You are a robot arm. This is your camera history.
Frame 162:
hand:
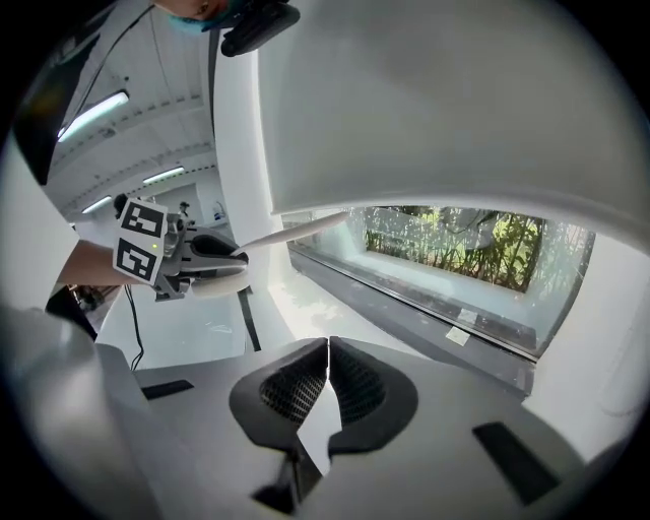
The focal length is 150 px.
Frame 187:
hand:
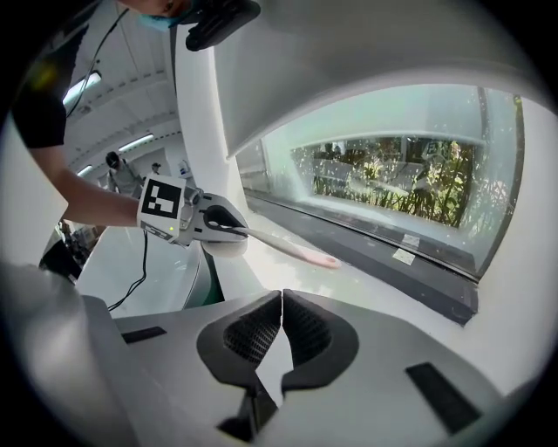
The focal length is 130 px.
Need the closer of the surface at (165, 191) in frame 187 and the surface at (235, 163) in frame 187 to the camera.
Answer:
the surface at (165, 191) in frame 187
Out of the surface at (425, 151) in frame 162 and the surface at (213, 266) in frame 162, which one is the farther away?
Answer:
the surface at (213, 266) in frame 162
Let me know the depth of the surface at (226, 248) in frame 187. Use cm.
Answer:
24.6 cm
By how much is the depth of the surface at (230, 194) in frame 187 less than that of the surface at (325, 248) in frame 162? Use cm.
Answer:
33.4 cm
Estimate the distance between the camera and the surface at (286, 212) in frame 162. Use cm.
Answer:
44.7 cm
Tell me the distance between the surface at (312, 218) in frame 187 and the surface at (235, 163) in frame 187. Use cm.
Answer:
43.7 cm
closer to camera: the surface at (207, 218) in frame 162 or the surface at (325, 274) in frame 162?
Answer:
the surface at (325, 274) in frame 162
